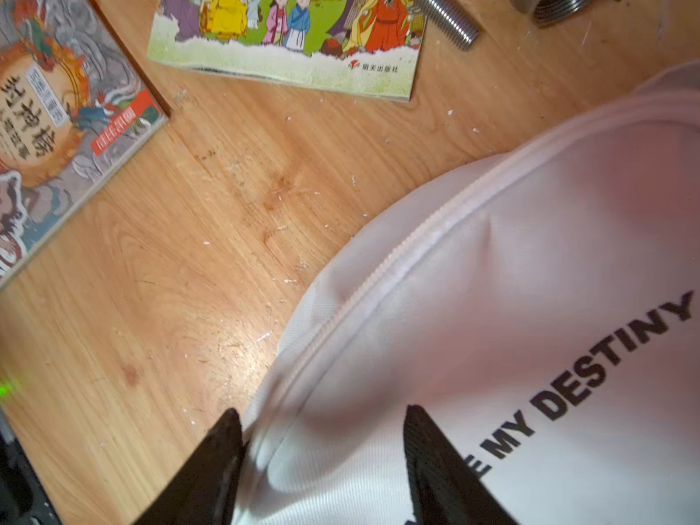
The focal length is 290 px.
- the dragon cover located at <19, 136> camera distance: 21.5 cm.
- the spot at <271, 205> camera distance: 19.9 cm.
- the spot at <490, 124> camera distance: 18.5 cm.
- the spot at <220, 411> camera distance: 20.3 cm.
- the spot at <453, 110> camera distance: 18.7 cm.
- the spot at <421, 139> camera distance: 18.9 cm.
